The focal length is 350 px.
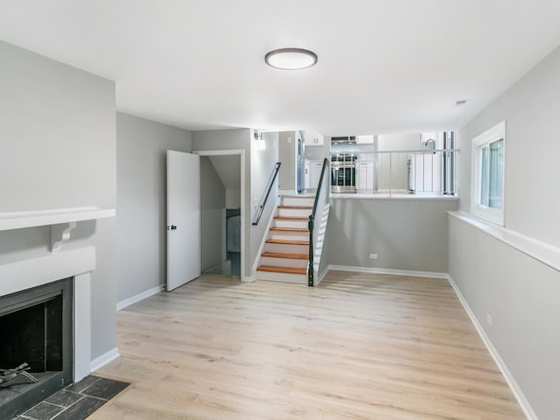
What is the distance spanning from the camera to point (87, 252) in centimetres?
269

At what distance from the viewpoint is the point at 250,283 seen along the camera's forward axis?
5376 millimetres

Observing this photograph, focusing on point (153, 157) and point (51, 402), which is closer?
point (51, 402)

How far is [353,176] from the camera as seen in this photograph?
9.10m

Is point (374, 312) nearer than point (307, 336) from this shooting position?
No

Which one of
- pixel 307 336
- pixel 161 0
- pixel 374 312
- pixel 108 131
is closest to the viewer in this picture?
pixel 161 0

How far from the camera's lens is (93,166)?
2815 mm

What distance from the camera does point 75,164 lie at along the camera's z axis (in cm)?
267

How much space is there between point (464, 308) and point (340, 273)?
2116 millimetres

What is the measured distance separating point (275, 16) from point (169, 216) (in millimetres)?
3629

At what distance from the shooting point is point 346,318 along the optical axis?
3975mm

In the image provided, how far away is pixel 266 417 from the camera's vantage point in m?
2.26

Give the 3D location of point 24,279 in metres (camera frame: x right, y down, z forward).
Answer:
(-1.61, 0.44, 2.26)

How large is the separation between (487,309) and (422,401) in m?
1.34

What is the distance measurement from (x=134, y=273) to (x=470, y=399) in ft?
12.6

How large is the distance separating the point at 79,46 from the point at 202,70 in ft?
2.67

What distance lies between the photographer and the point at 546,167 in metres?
2.31

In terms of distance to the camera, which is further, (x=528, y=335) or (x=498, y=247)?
(x=498, y=247)

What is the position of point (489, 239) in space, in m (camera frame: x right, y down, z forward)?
(1.92, 0.27, 3.21)

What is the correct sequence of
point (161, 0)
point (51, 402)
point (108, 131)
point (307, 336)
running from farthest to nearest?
1. point (307, 336)
2. point (108, 131)
3. point (51, 402)
4. point (161, 0)

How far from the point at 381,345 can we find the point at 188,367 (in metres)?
1.72

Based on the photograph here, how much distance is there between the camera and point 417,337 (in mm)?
3425

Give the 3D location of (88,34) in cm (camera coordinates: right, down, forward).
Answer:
(-113, -103, 211)
